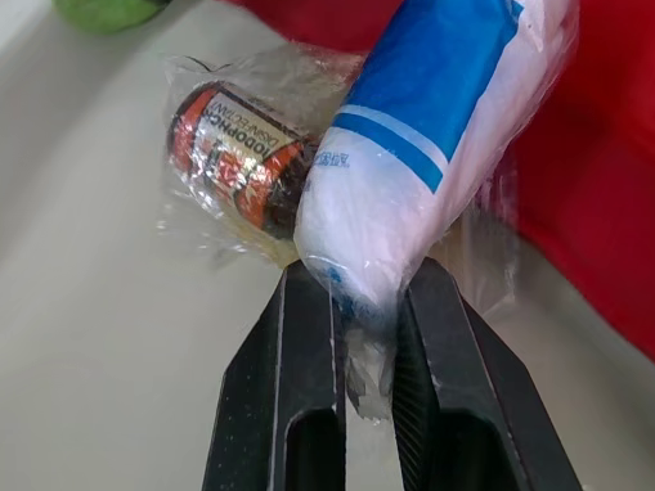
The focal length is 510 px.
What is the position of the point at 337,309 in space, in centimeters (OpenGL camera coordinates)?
(0.1, -0.9, -7.1)

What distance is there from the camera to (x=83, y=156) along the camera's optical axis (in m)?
0.181

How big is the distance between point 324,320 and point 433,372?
0.050ft

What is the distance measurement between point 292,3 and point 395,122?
0.340 ft

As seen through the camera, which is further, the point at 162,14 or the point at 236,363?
the point at 162,14

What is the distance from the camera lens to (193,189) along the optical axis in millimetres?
140

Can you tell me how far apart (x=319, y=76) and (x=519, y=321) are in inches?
3.22

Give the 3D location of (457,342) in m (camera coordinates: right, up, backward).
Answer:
(0.017, -0.013, -0.067)

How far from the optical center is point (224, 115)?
132 millimetres

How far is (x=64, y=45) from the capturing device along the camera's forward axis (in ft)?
0.673

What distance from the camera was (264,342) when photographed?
2.60 inches

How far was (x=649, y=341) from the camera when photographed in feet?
0.345

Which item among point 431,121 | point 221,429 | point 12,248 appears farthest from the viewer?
point 12,248

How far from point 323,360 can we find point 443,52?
5.9 centimetres

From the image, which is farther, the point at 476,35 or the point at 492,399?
the point at 476,35

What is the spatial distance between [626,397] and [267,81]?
117 millimetres

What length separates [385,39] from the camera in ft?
0.322

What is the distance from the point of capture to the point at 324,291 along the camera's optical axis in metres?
0.074

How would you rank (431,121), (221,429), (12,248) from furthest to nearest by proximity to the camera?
(12,248), (431,121), (221,429)

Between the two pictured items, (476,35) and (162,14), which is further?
(162,14)

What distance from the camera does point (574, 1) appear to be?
0.106m

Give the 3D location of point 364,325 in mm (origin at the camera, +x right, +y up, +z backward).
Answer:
(5, -12, -74)

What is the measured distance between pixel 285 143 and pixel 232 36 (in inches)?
2.70
